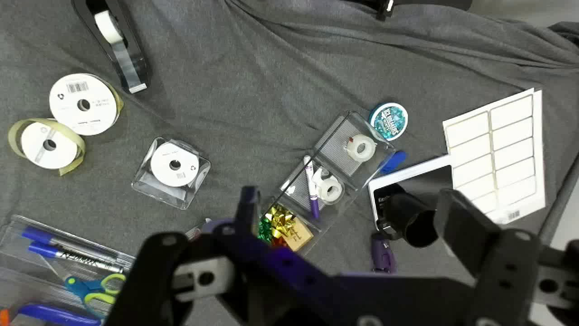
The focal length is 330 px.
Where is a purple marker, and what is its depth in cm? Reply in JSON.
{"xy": [308, 164], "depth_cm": 65.3}
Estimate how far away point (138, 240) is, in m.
0.658
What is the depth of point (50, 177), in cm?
59.3
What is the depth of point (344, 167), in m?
0.685
